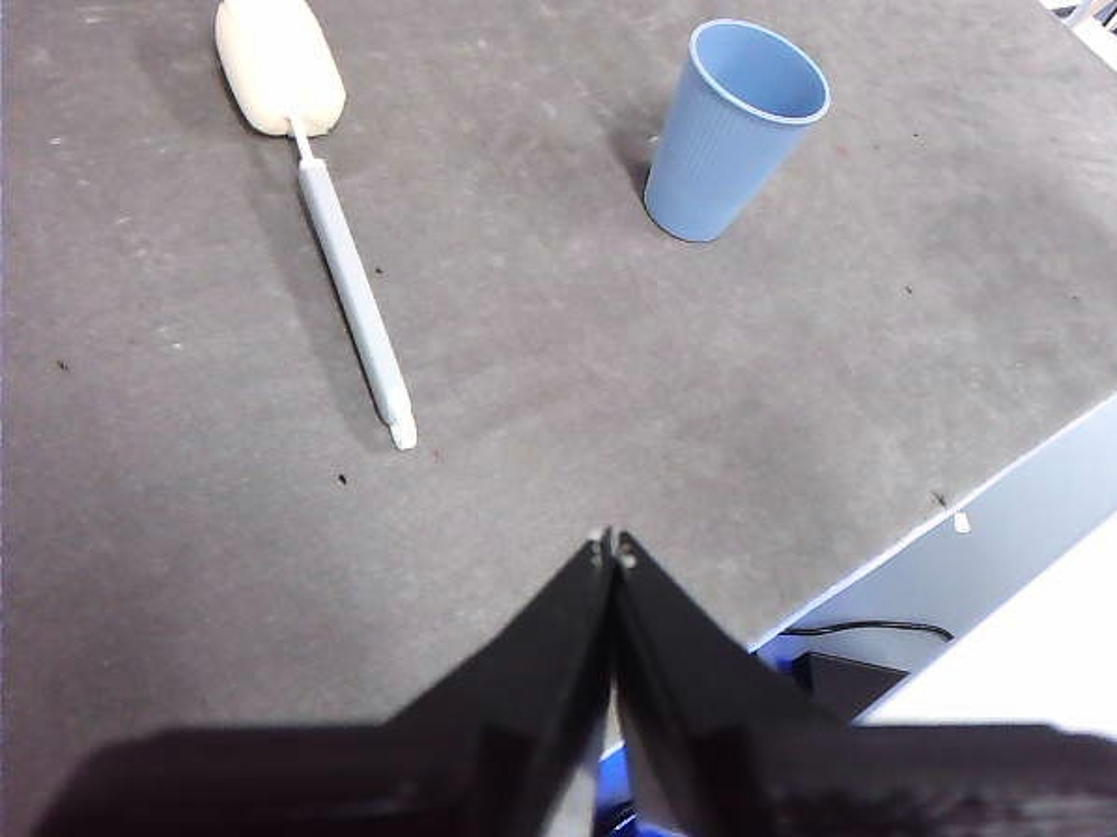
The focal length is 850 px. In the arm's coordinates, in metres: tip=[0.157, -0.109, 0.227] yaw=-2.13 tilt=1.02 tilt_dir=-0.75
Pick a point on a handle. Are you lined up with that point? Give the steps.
Handle: pixel (363, 314)
Where the gripper would land if lowered vertically: (429, 824)
Error right in the image ~ -0.059 m
Error up in the image ~ 0.207 m
Image right, in the arm's axes = (cos(yaw), sin(yaw)) = (cos(-2.13), sin(-2.13)) = (-0.531, -0.848)
Image up, in the arm's axes = (-sin(yaw), cos(yaw)) = (0.848, -0.531)
Move = error right * image right + error up * image up = -0.059 * (-0.531, -0.848) + 0.207 * (0.848, -0.531) = (0.207, -0.060) m
Goal = tip + move = (0.157, -0.109) + (0.207, -0.060) = (0.364, -0.169) m
Length of the move = sqrt(0.207**2 + (-0.060)**2) = 0.216 m
Lined up (within 0.02 m)? 0.216 >= 0.02, so no
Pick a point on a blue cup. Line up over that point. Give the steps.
Blue cup: pixel (733, 113)
Where the gripper would land if lowered vertically: (429, 824)
Error right in the image ~ 0.103 m
Error up in the image ~ 0.314 m
Image right, in the arm's axes = (cos(yaw), sin(yaw)) = (cos(-2.13), sin(-2.13)) = (-0.531, -0.848)
Image up, in the arm's axes = (-sin(yaw), cos(yaw)) = (0.848, -0.531)
Move = error right * image right + error up * image up = 0.103 * (-0.531, -0.848) + 0.314 * (0.848, -0.531) = (0.212, -0.254) m
Goal = tip + move = (0.157, -0.109) + (0.212, -0.254) = (0.369, -0.363) m
Length of the move = sqrt(0.212**2 + (-0.254)**2) = 0.331 m
Lined up already (within 0.02 m)? 0.331 >= 0.02, so no
